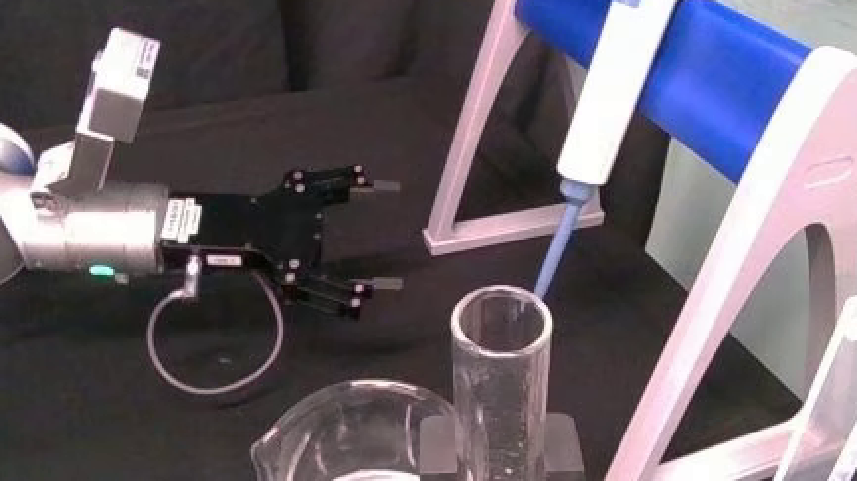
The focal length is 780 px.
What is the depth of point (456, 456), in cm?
14.4
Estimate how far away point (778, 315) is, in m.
0.929
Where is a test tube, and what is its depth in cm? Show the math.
Position in the image: (503, 325)
Edges: (458, 441), (543, 441)
Size in pixels = 543 - 458 = 85 px
Actual size ~ 1.5 cm
Distance from the camera = focal length * actual size / size in pixels = 780 * 1.5 / 85 = 13.8 cm
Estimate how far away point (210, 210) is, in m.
0.494
